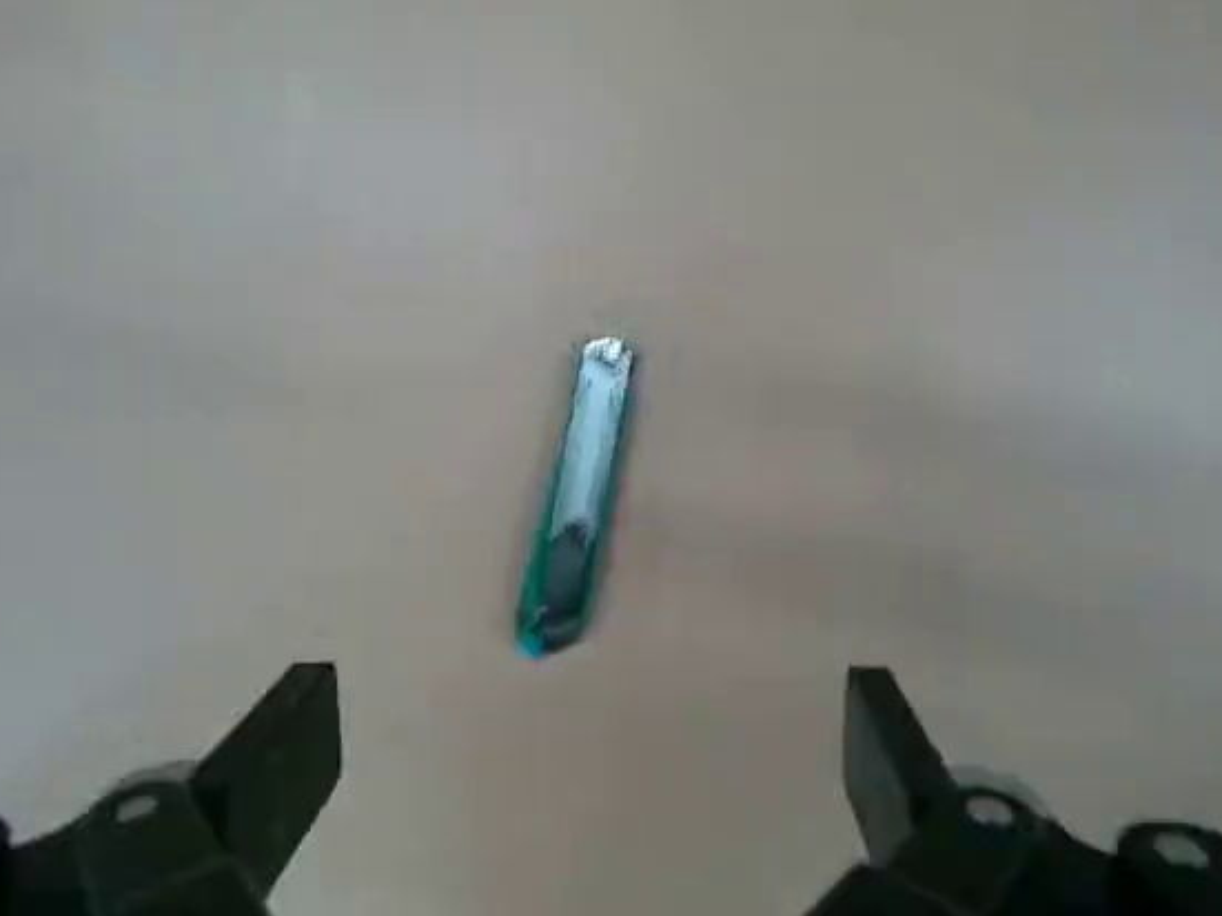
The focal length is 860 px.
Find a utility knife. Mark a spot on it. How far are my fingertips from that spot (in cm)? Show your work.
Where the fingertips would meet: at (597, 679), depth: about 15.6 cm
Utility knife: at (573, 500), depth: about 43.8 cm
Ahead = object depth - fingertip depth = 43.8 - 15.6 = 28.2 cm
Right of the fingertips: about -2.7 cm
Down from the fingertips: about 0.0 cm
Total distance = sqrt(ahead^2 + right^2 + down^2) = sqrt(28.2^2 + (-2.7)^2 + 0.0^2) = 28.3 cm
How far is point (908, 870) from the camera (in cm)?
8.4
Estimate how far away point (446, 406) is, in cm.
43.7
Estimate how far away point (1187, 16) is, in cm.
40.8
